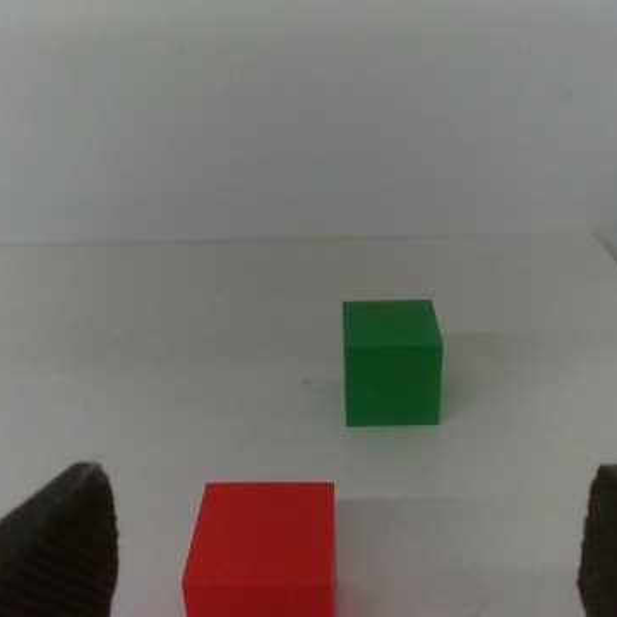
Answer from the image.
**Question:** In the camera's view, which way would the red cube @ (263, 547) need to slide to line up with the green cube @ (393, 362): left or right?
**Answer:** right

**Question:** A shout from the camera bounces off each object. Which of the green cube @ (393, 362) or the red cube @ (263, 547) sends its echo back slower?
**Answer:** the green cube

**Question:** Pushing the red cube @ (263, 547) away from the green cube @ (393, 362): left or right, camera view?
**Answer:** left

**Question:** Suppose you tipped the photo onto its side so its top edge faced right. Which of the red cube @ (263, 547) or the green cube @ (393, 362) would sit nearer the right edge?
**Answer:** the green cube

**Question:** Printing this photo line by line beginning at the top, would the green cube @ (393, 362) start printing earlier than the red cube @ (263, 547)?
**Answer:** yes

